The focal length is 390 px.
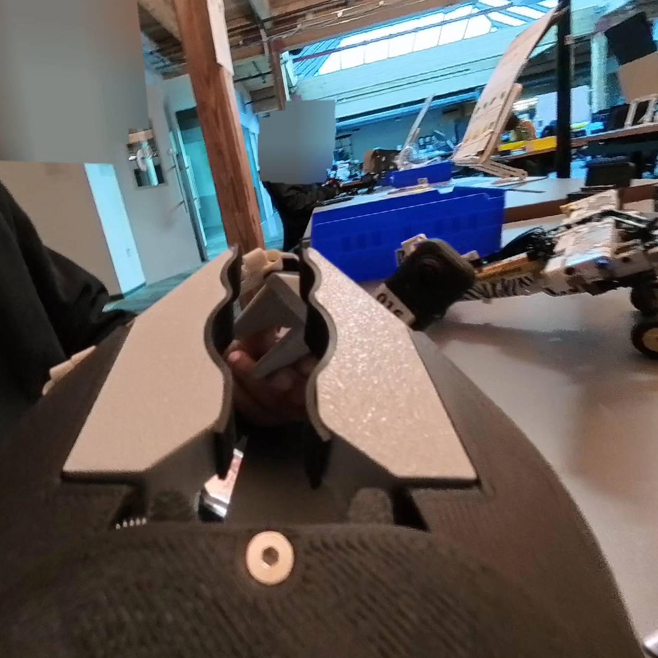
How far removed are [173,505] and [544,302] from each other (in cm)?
46.4

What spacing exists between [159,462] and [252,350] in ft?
0.625

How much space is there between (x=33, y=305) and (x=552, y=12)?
5.088ft

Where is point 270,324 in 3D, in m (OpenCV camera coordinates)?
(-0.036, -0.004, 0.234)

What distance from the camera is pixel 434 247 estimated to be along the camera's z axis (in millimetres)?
279

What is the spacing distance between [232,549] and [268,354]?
0.151m

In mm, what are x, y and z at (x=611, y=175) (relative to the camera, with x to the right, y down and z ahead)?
(492, -281, 758)

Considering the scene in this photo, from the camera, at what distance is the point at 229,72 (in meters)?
1.826

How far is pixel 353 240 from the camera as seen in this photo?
59.4 cm

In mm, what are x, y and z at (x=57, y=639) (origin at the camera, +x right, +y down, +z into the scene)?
(-30, 34, 43)

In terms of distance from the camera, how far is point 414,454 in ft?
0.236

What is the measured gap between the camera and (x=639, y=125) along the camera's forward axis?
2385mm

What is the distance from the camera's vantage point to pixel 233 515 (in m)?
0.231

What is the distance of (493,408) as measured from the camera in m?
0.082

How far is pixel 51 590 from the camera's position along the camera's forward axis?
0.046 meters

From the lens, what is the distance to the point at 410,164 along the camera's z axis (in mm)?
2169

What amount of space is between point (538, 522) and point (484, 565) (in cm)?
1.4
